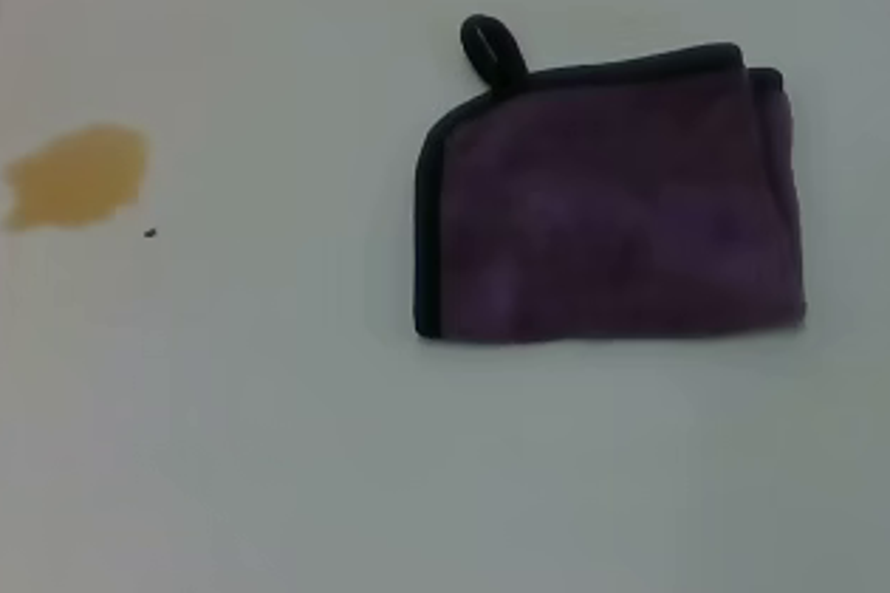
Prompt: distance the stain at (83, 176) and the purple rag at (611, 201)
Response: 18.4 cm

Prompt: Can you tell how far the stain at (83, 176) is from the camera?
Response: 59.7 cm

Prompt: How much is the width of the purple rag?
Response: 12.7 cm

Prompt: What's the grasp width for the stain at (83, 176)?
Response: 4.7 cm

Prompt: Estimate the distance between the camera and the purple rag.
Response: 57.5 cm

